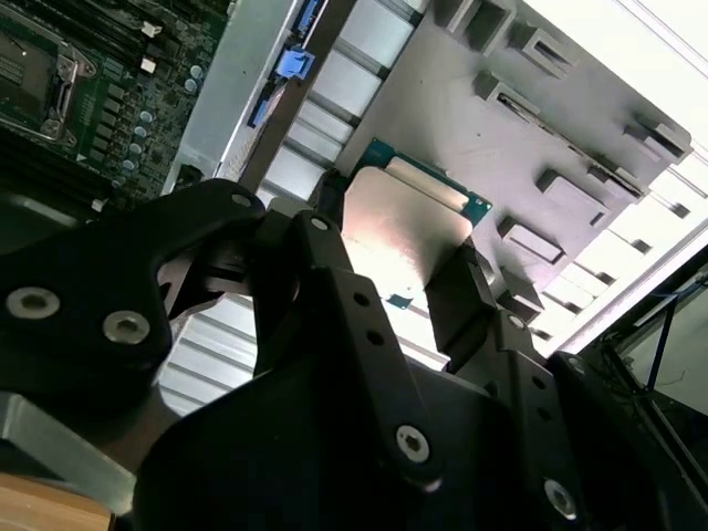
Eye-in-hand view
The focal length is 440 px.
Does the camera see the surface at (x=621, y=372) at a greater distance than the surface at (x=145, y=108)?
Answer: Yes
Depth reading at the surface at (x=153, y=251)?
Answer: 8.2 centimetres
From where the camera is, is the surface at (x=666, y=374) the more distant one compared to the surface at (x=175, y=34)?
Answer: Yes
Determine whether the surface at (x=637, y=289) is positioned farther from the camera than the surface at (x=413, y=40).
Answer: Yes
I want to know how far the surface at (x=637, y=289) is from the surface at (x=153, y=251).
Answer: 43.2 centimetres
